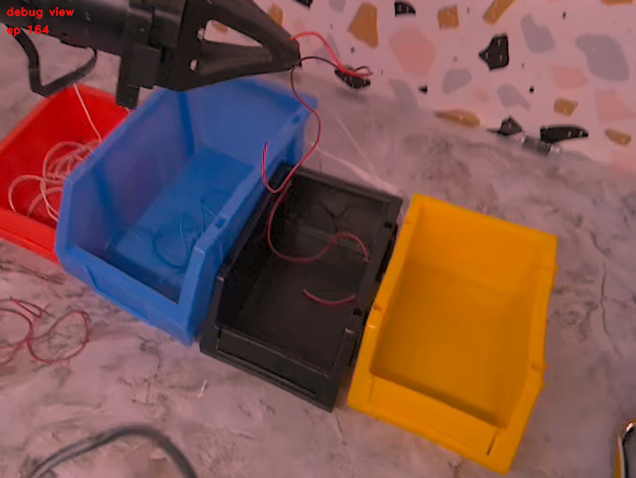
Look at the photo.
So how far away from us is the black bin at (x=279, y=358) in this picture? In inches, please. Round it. 19 inches.
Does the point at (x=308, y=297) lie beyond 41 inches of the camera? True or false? False.
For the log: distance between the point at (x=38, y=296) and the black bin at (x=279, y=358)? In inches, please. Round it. 10 inches.
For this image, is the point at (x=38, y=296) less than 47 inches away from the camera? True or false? True.
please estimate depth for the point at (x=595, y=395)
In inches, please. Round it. 21 inches.
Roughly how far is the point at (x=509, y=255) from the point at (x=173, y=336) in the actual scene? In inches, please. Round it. 12 inches.
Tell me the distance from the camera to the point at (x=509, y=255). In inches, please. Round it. 21 inches.
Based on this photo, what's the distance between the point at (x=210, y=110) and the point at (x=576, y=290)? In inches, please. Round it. 16 inches.
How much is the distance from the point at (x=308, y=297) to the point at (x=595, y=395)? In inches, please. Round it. 10 inches.
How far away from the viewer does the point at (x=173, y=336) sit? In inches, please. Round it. 20 inches.
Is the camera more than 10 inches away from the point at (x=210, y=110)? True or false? True.
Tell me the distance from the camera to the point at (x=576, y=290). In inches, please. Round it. 23 inches.
